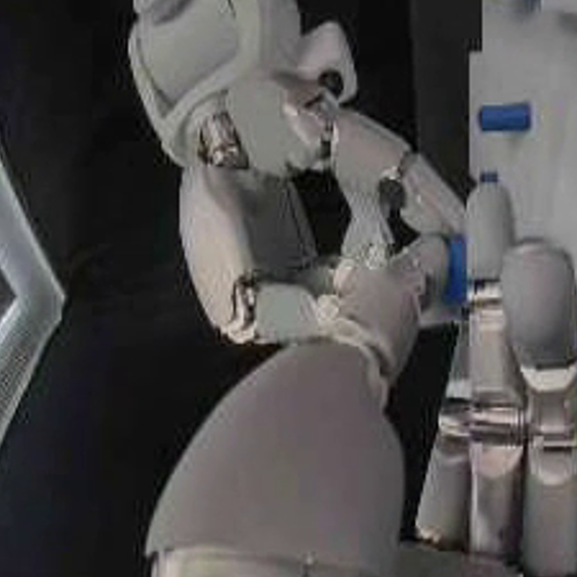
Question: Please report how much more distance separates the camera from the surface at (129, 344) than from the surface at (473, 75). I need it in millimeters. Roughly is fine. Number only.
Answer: 903

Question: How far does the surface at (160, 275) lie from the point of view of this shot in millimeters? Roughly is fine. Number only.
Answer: 1411

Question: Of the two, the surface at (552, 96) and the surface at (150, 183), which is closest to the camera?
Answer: surface at (552, 96)

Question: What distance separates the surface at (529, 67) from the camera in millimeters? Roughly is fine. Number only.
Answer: 198

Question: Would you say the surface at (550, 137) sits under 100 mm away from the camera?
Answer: Nope.

